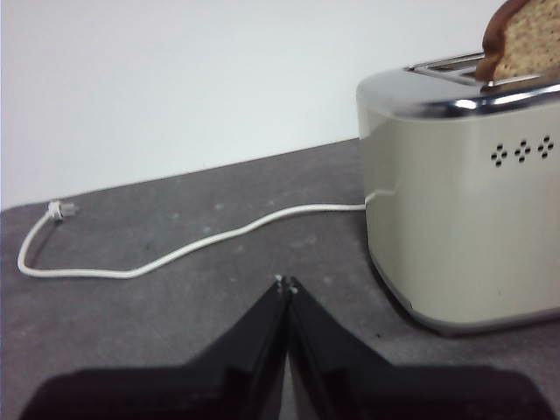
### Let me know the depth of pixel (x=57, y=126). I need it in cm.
70.3 centimeters.

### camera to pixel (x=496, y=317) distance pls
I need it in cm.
27.6 centimeters from the camera.

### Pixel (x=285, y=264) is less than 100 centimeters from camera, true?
Yep

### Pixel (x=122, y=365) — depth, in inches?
Around 13.0 inches.

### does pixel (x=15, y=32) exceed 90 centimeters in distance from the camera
Nope

